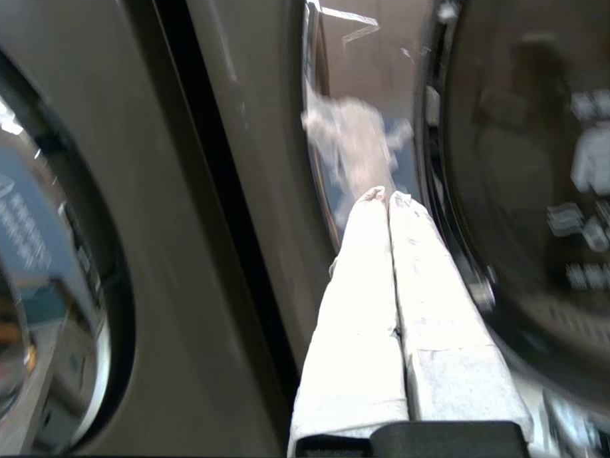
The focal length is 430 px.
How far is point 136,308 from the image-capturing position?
15.27 inches

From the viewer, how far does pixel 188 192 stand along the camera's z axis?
0.369 meters

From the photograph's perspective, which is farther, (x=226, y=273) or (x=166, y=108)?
(x=226, y=273)

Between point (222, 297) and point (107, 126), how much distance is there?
16.5cm

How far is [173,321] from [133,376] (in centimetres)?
7.1

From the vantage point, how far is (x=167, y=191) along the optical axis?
0.364 meters

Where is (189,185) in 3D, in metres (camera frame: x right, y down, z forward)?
(-0.093, -0.035, 0.369)

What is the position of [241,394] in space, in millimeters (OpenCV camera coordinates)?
(-58, 153, 413)

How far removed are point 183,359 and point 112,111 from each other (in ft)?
0.705

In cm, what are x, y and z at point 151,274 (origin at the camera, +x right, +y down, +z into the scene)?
(-12.6, 3.8, 37.7)

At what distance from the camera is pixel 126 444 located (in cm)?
43.8

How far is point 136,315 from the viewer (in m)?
0.390

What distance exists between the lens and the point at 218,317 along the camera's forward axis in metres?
0.397

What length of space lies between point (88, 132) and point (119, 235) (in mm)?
82

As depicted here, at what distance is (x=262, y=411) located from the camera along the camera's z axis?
42.0cm

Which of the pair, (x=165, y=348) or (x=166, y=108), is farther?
(x=165, y=348)

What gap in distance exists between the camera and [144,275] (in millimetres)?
377

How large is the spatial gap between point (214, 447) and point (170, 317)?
13.8 centimetres

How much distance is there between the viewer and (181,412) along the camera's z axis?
41.6 cm

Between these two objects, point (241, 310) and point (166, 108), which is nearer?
point (166, 108)

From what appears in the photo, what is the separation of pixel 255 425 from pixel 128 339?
0.141 metres
